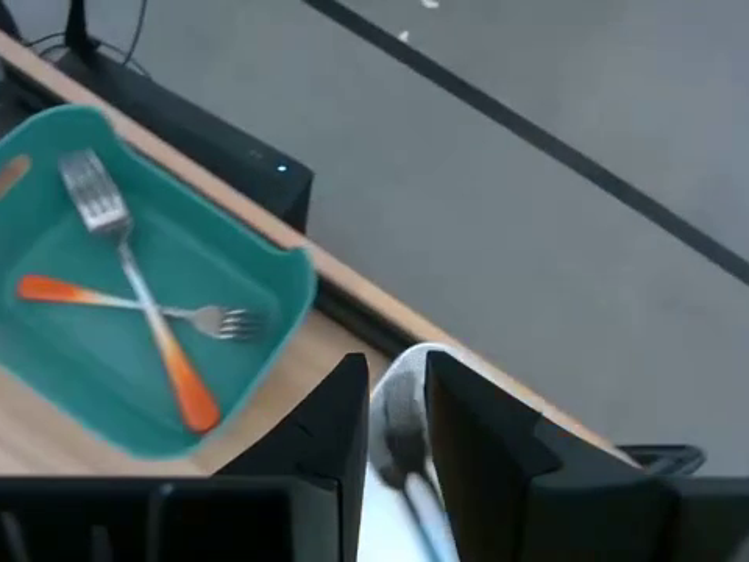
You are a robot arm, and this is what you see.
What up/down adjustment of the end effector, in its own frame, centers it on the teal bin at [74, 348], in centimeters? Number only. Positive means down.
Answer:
10.3
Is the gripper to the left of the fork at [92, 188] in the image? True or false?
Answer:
False
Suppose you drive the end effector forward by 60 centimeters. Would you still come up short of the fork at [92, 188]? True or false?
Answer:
False
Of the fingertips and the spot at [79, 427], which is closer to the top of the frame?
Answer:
The fingertips
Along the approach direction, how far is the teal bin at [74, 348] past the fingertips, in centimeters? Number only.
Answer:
20.3
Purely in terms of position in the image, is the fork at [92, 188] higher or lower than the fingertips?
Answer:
Higher
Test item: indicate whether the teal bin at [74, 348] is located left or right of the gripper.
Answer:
left
